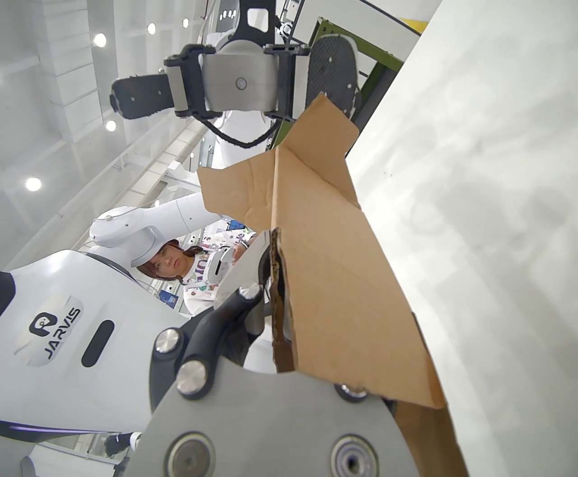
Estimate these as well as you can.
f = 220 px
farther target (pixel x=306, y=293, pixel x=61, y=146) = pixel x=61, y=146
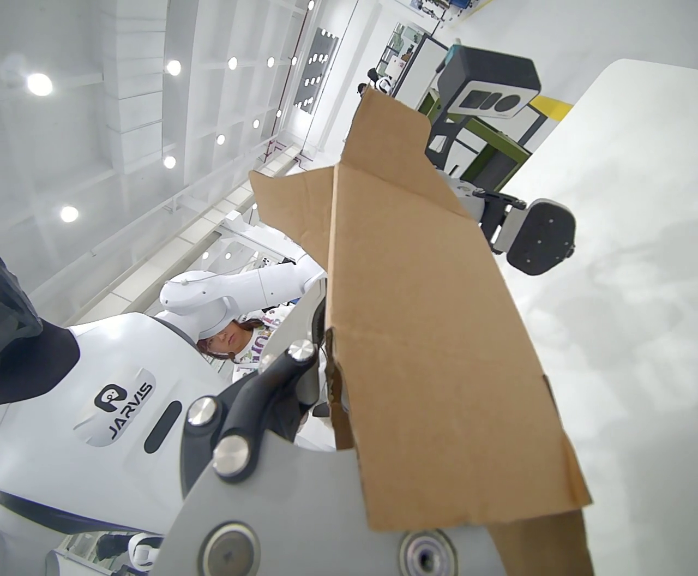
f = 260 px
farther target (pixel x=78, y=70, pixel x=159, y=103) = pixel x=159, y=103
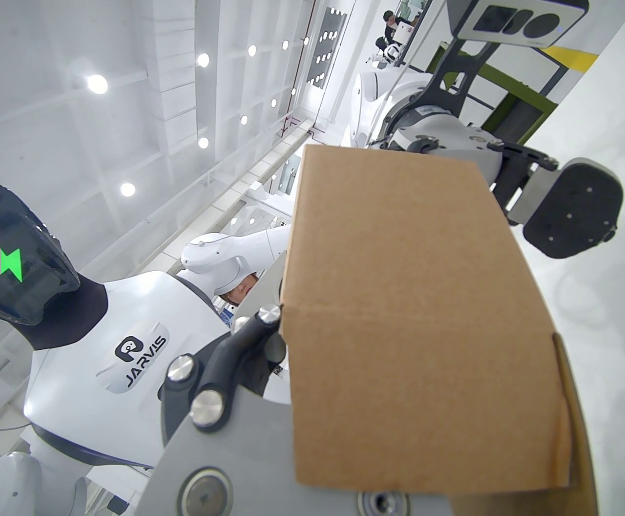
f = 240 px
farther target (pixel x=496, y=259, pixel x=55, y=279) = pixel x=55, y=279
